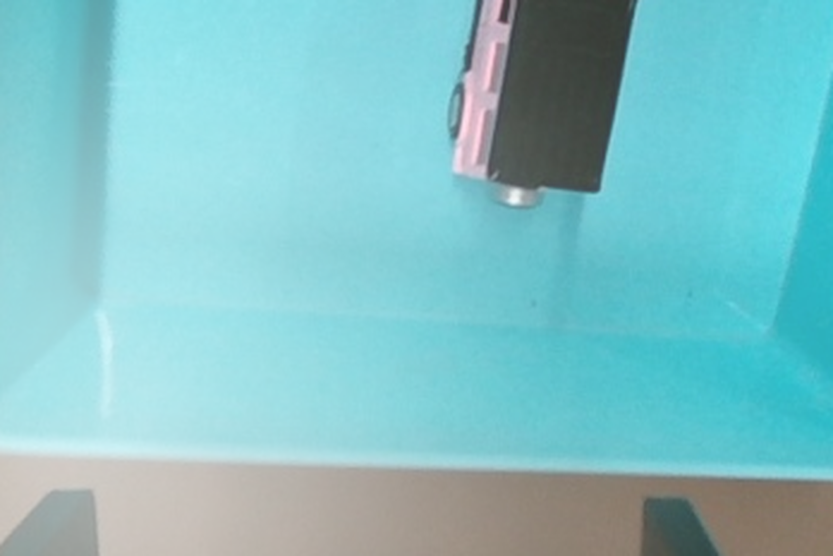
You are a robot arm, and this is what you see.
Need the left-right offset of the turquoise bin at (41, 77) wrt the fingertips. 4.4 inches to the left
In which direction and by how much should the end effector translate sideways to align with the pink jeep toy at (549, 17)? 2.0 inches to the right
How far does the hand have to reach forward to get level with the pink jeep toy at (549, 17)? ~6.6 inches
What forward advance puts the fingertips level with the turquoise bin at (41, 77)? ~5.4 inches
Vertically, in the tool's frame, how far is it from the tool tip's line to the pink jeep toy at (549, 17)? 3.8 inches up
